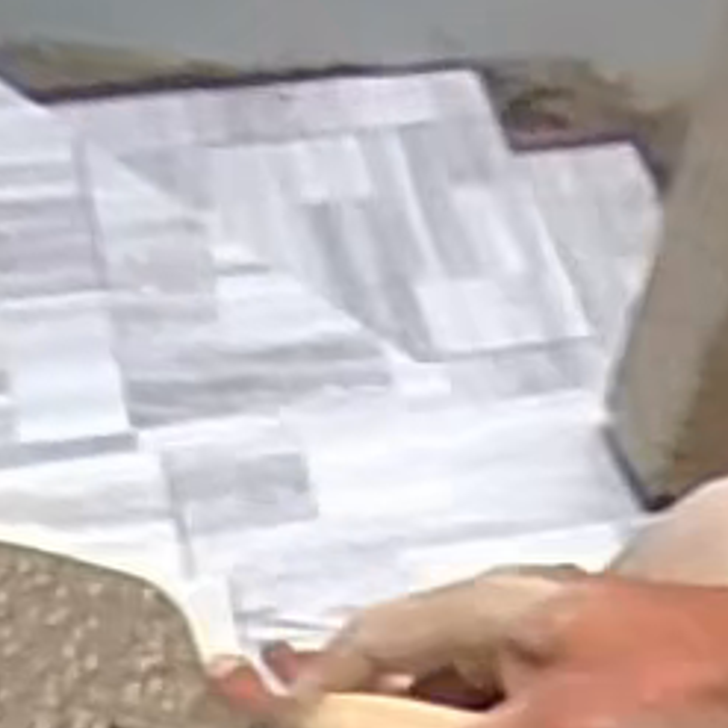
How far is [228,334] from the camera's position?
1.961m

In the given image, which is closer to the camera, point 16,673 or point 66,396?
point 16,673

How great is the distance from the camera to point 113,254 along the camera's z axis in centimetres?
198.2

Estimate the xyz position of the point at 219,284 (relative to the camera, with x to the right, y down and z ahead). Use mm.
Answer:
(-159, -87, 2001)

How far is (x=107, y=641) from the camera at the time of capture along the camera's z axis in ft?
1.719

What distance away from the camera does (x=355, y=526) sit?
1.575 m

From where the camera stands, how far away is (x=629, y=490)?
5.239ft

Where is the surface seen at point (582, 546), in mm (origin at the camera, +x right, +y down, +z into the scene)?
(162, 137, 1375)

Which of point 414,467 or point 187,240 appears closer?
point 414,467

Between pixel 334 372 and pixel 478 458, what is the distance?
1.222 feet

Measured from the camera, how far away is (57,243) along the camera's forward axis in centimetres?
196.9

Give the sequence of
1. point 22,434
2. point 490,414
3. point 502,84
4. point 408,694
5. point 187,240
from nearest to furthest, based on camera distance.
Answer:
1. point 408,694
2. point 490,414
3. point 22,434
4. point 187,240
5. point 502,84

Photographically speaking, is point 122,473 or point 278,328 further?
point 278,328

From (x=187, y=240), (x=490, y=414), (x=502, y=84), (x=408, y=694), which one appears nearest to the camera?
(x=408, y=694)

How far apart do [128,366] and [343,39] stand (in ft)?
2.314

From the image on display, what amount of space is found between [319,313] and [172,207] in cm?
23.2

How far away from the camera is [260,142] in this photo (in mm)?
2283

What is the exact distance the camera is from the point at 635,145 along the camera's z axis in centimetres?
283.2

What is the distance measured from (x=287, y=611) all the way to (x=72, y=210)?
87.4cm

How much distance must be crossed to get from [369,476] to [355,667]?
109.2cm

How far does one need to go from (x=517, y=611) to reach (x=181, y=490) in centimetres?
109.5

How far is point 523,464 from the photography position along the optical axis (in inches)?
63.20

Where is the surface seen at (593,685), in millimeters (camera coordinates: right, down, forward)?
(58, 81, 465)
